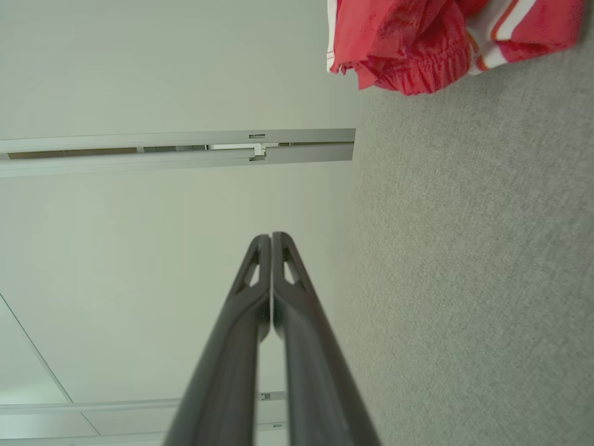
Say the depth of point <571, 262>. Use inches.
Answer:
about 5.8 in
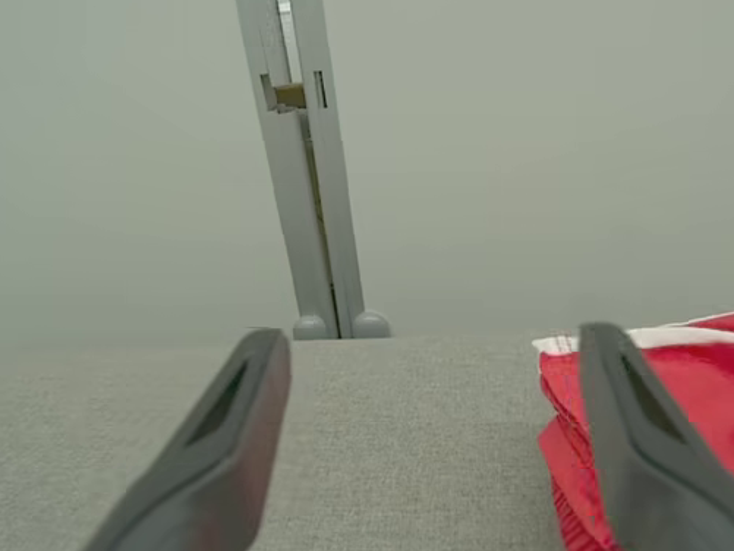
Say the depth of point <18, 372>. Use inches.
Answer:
about 20.1 in
